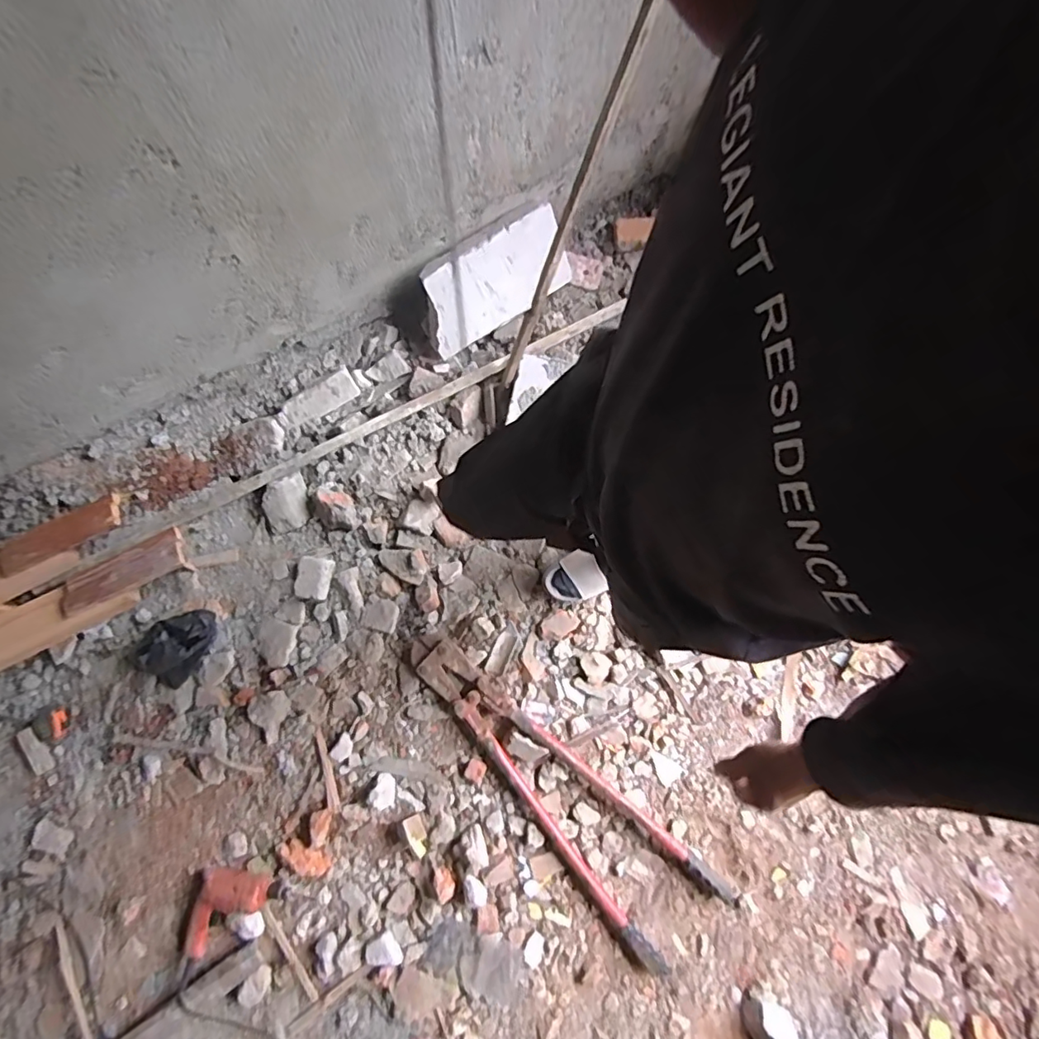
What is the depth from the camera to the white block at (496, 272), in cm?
133.1
